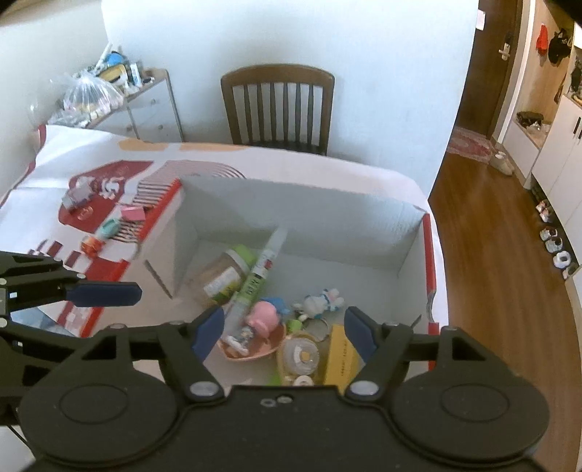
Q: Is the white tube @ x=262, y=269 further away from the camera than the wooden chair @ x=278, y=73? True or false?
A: False.
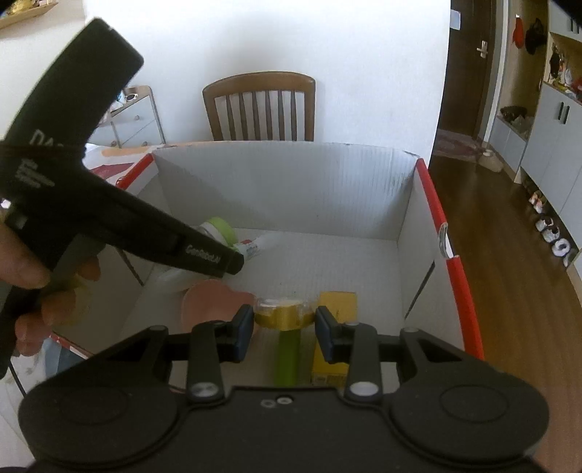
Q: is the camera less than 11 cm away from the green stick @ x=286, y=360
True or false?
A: False.
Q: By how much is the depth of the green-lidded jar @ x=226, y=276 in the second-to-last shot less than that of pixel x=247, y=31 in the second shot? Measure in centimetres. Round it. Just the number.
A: 50
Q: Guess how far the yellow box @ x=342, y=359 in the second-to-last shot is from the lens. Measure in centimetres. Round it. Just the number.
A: 23
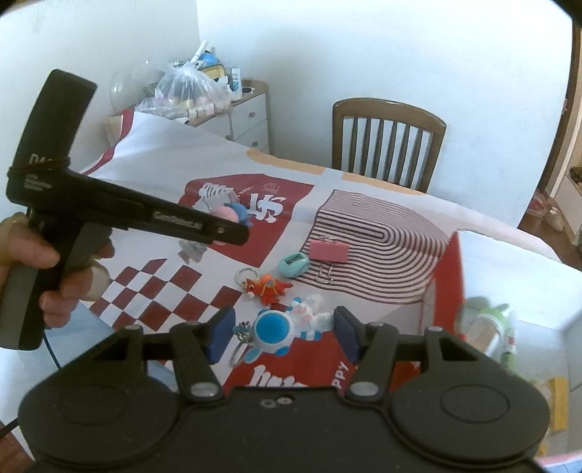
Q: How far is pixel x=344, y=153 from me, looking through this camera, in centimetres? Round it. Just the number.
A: 107
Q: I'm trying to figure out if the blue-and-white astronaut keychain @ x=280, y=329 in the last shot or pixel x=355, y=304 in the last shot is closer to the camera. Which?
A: blue-and-white astronaut keychain @ x=280, y=329 in the last shot
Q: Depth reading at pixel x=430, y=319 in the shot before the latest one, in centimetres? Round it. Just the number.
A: 16
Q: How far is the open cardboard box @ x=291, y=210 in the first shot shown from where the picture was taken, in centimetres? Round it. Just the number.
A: 29
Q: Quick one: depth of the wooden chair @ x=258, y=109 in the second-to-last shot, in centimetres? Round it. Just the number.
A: 101
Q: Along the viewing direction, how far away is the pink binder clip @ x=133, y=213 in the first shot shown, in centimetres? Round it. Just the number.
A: 38
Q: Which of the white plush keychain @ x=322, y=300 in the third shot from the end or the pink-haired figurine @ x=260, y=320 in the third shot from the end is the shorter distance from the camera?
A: pink-haired figurine
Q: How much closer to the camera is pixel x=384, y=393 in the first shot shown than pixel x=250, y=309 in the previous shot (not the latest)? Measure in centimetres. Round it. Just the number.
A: 7
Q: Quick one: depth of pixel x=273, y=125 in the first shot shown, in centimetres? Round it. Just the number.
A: 109
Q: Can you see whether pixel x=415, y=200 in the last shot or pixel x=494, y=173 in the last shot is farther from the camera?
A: pixel x=494, y=173 in the last shot
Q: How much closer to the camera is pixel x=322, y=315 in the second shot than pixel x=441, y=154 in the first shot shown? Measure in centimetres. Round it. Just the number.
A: 89
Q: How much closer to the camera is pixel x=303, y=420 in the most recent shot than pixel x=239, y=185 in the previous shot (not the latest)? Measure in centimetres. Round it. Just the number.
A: 22
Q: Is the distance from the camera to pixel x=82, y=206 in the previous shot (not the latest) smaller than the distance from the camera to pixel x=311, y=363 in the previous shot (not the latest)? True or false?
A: True.
